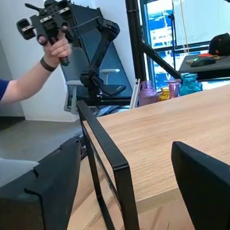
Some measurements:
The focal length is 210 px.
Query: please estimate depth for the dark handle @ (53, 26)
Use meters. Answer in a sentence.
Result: The dark handle @ (53, 26) lies at roughly 0.525 meters from the camera.
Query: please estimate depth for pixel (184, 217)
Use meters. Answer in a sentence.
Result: Pixel (184, 217) lies at roughly 0.294 meters from the camera.
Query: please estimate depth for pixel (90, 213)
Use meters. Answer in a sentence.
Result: Pixel (90, 213) lies at roughly 0.331 meters from the camera.
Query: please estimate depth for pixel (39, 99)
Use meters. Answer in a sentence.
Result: Pixel (39, 99) lies at roughly 3.586 meters from the camera.
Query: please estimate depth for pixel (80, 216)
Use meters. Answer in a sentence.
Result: Pixel (80, 216) lies at roughly 0.330 meters from the camera.
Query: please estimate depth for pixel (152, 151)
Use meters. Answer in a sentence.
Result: Pixel (152, 151) lies at roughly 0.204 meters from the camera.
